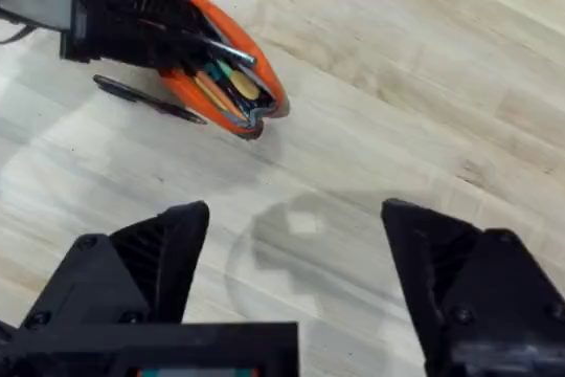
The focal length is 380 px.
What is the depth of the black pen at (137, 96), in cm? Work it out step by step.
True size ≈ 14.3 cm
Endpoints: (93, 79), (204, 123)
Apparent size = √((204 − 93)² + (123 − 79)²) = 119 px
Distance = focal length × true size / apparent size = 380 × 14.3 / 119 = 45.7 cm
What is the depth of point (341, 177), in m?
0.481
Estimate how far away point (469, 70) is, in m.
0.488
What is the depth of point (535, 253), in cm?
48.7
